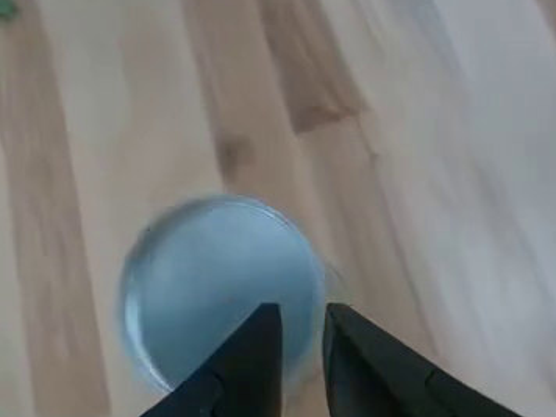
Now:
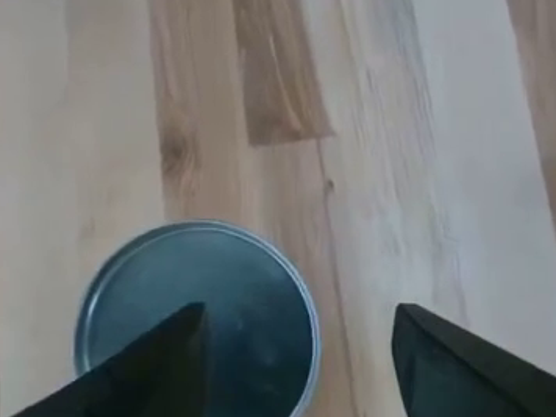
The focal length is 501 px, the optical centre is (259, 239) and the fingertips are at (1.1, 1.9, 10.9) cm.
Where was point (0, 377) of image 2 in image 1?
[108, 378]
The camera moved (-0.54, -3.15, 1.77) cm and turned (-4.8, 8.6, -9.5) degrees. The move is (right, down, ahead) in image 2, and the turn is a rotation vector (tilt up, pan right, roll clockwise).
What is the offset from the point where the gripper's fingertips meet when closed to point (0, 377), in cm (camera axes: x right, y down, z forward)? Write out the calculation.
In image 1: (108, 378)
Lens distortion: small
With the camera's turn undone = (108, 378) rotated by (4.8, -8.6, 9.5) degrees = (6, 307)
Disparity in y = 307 - 377 = -70 px
Pixels from centre = 307 - 239 = 68 px
Depth = (focal length * move down - pixels from centre * move ahead) / disparity = (501 * (-3.15) - 68 * 1.77) / (-70) = (-1578.15 - 120.36) / (-70) = -1698.51 / (-70) = 24.3 cm
Right of the camera = (x - centre x) * depth / focal length = (0 - 259) * 24.3 / 501 = -12.6 cm
Down from the camera = (y - centre y) * depth / focal length = (377 - 239) * 24.3 / 501 = 6.7 cm
Offset = (right, down, depth) - fingertips = (-12.6, 6.7, 24.3) - (1.1, 1.9, 10.9) = (-13.7, 4.8, 13.4) cm
Is that point where the fingertips would close? no
